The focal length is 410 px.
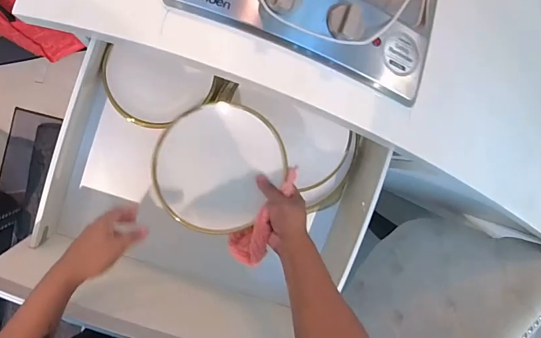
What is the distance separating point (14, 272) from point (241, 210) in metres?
0.35

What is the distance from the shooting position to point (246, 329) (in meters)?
0.61

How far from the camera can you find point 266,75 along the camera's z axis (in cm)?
42.1

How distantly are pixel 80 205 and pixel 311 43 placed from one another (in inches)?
21.79

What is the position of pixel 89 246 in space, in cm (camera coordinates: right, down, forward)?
(-20.7, 8.8, 43.1)

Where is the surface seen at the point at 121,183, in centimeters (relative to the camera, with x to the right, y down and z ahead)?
(-28.9, 2.6, 75.9)

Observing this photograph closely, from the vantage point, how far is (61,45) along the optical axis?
1080 millimetres

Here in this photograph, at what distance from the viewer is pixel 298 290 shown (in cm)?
48.8

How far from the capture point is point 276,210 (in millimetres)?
573

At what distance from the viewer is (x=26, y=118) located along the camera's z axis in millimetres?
1106

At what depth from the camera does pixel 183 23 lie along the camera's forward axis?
397mm

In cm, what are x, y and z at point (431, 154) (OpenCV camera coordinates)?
(19.5, -2.2, 46.6)

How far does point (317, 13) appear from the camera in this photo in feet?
1.34

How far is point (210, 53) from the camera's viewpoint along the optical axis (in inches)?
16.03
